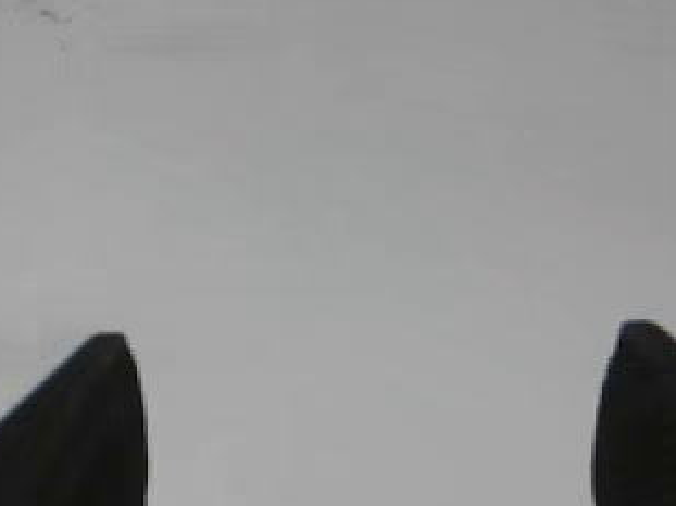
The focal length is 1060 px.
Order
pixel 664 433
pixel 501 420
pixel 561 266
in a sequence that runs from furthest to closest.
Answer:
pixel 561 266, pixel 501 420, pixel 664 433

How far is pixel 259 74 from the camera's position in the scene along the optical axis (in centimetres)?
42.7

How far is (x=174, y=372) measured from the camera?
1.157 feet

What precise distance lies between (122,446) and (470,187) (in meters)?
0.303

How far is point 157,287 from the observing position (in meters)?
0.370

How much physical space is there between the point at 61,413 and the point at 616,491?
0.189 ft

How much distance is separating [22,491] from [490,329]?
29.1cm

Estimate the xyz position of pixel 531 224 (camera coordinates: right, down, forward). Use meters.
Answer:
(0.072, -0.010, 0.394)

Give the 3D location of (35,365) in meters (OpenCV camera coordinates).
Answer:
(-0.097, 0.036, 0.352)

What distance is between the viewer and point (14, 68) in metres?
0.422

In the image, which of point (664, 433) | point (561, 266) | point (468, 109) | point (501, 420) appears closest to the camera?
point (664, 433)

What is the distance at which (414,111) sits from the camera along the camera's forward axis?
421mm

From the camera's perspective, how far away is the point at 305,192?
15.61 inches

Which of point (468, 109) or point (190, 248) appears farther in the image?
point (468, 109)

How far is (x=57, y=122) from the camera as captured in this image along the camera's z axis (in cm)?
40.8

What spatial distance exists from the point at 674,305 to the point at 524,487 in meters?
0.092

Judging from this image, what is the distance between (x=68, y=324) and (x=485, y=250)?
0.147 m

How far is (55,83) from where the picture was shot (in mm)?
419

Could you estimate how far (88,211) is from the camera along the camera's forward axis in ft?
1.266

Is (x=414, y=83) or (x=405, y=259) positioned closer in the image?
(x=405, y=259)

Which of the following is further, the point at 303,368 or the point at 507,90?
the point at 507,90

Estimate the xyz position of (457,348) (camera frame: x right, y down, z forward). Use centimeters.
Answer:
(4.1, 3.3, 36.4)

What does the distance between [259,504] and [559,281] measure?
0.132 meters
